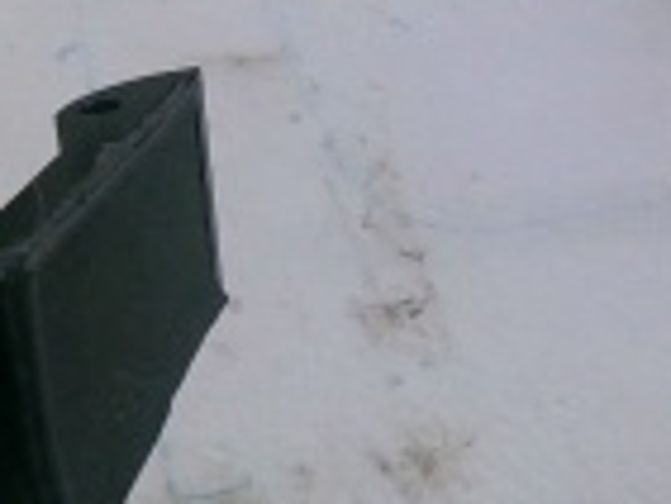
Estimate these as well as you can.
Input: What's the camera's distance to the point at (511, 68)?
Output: 298 mm
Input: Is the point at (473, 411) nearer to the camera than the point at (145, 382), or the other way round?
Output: the point at (145, 382)
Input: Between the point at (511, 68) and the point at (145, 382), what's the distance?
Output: 226 mm
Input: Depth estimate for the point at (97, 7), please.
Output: 311 mm
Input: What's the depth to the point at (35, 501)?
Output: 78 mm
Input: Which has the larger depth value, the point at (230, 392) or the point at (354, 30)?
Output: the point at (354, 30)
